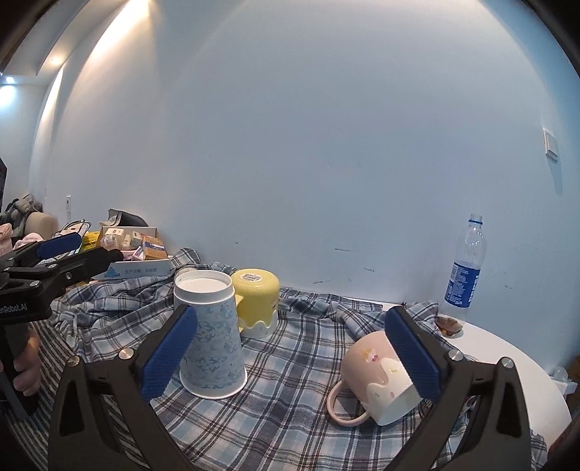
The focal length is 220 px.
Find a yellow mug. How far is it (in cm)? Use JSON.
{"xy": [258, 287], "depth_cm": 31.7}
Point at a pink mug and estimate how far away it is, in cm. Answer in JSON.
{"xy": [373, 371], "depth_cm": 18.1}
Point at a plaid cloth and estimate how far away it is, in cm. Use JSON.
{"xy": [276, 424], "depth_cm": 17.2}
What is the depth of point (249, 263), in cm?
54.6
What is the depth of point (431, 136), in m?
0.390
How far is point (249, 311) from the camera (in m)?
0.314
